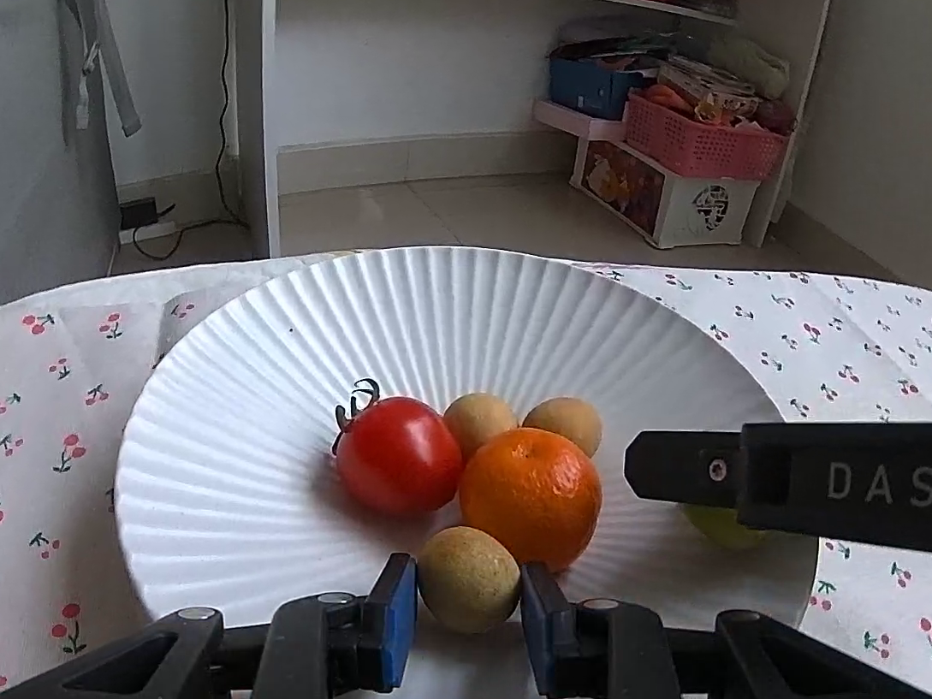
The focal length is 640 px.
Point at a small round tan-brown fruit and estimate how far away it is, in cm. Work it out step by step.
Pixel: (469, 577)
Edge pixels: (444, 531), (492, 627)
Size in pixels = √((492 - 444)² + (627 - 531)²) = 107 px
Real size ≈ 2.5 cm
Depth = focal length · real size / size in pixels = 640 · 2.5 / 107 = 15.0 cm
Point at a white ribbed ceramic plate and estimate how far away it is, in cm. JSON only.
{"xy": [236, 515], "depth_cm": 17.5}
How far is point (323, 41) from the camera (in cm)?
100.4
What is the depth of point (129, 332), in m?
0.270
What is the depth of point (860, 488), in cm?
8.4
